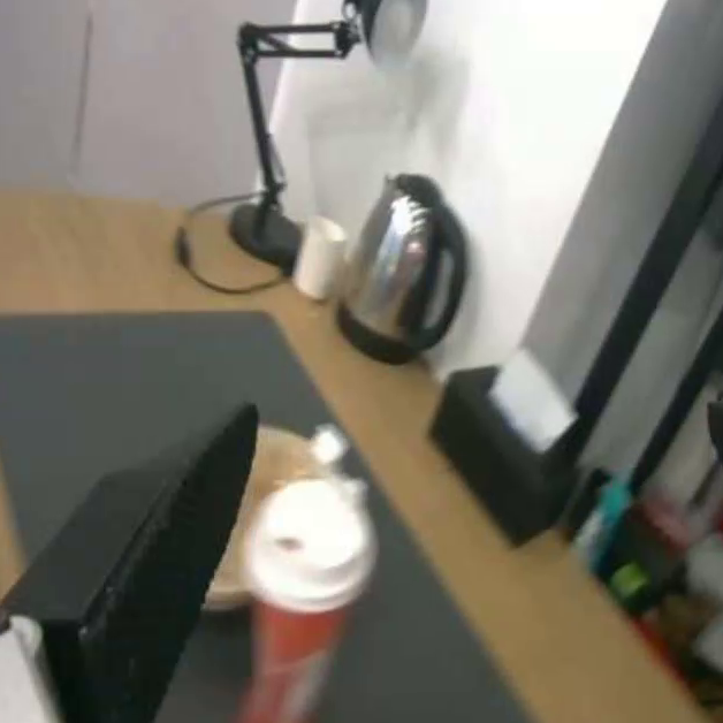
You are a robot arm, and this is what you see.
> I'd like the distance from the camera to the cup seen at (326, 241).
38.5 inches.
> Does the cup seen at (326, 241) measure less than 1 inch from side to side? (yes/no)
No.
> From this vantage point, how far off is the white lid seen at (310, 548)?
14.6 inches.
